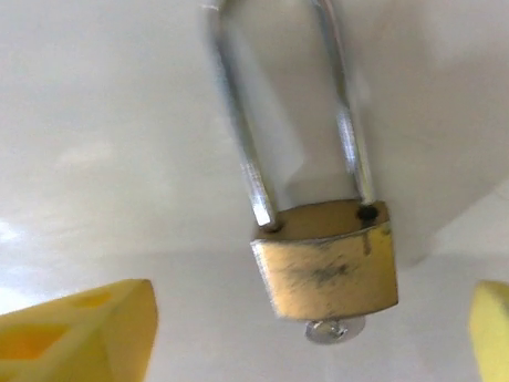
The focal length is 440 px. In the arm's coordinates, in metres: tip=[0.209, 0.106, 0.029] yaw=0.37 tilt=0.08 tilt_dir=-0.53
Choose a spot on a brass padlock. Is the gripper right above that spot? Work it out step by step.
Brass padlock: at (326, 268)
Spot straight below the gripper: (313, 291)
Error right in the image ≈ 0.003 m
Error up in the image ≈ 0.006 m
Image right, in the arm's axes = (cos(yaw), sin(yaw)) = (cos(0.37), sin(0.37)) = (0.932, 0.362)
Image up, in the arm's axes = (-sin(yaw), cos(yaw)) = (-0.362, 0.932)
Move = error right × image right + error up × image up = 0.003 × (0.932, 0.362) + 0.006 × (-0.362, 0.932) = (0.001, 0.007) m
Target = tip + move = (0.209, 0.106) + (0.001, 0.007) = (0.210, 0.113) m
Distance to move = √(0.001² + 0.007²) = 0.007 m
Lined up (within 0.02 m)? 0.007 < 0.02, so yes
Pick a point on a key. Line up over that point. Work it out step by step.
Key: at (334, 329)
Spot straight below the gripper: (313, 291)
Error right in the image ≈ 0.006 m
Error up in the image ≈ -0.021 m
Image right, in the arm's axes = (cos(yaw), sin(yaw)) = (cos(0.37), sin(0.37)) = (0.932, 0.362)
Image up, in the arm's axes = (-sin(yaw), cos(yaw)) = (-0.362, 0.932)
Move = error right × image right + error up × image up = 0.006 × (0.932, 0.362) + (-0.021) × (-0.362, 0.932) = (0.013, -0.017) m
Target = tip + move = (0.209, 0.106) + (0.013, -0.017) = (0.222, 0.089) m
Distance to move = √(0.013² + (-0.017)²) = 0.021 m
Already lined up (within 0.02 m)? 0.021 ≥ 0.02, so no
